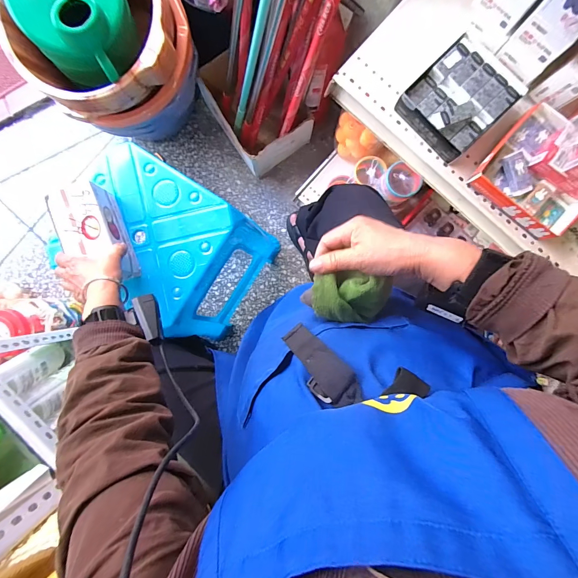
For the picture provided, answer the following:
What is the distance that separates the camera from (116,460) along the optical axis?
258mm

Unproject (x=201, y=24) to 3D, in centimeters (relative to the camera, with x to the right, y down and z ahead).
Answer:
(-35.2, -105.5, 126.4)

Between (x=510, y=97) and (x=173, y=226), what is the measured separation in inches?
21.24

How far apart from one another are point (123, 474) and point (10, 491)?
13.56 inches

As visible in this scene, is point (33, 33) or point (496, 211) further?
point (33, 33)

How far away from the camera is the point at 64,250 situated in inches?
19.33

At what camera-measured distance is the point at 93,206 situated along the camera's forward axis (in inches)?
19.27

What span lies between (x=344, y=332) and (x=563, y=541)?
237 millimetres

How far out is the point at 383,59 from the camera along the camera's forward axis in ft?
1.538

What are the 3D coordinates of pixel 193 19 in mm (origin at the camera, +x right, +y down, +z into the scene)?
(-379, -1055, 1239)

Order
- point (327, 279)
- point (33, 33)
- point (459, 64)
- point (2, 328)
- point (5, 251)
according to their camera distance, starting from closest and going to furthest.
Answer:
point (327, 279), point (459, 64), point (33, 33), point (2, 328), point (5, 251)

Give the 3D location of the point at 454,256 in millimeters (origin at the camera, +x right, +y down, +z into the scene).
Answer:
(154, -30, 308)

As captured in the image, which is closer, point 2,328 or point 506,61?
point 506,61

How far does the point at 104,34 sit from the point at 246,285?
2.065 feet

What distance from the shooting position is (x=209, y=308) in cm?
104.1

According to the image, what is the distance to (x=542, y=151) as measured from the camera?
443 millimetres

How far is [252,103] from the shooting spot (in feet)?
2.828

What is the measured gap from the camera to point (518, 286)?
11.00 inches

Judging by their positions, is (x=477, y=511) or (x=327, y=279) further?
(x=327, y=279)

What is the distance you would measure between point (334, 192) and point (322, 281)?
1.016 feet

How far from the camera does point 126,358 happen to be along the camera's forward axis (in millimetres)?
350

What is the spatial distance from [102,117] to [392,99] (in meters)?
0.693

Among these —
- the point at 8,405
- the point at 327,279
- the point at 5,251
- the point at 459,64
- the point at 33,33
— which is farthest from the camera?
the point at 5,251
